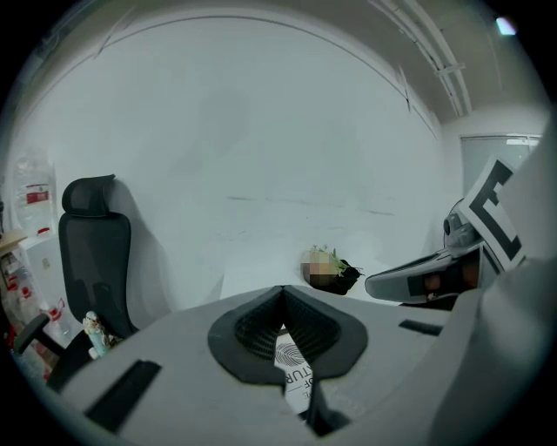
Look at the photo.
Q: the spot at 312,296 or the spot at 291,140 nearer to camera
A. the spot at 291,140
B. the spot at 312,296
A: B
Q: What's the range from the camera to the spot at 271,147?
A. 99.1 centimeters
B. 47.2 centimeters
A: B
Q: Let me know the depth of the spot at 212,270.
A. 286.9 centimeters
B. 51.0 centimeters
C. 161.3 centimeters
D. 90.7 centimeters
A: B
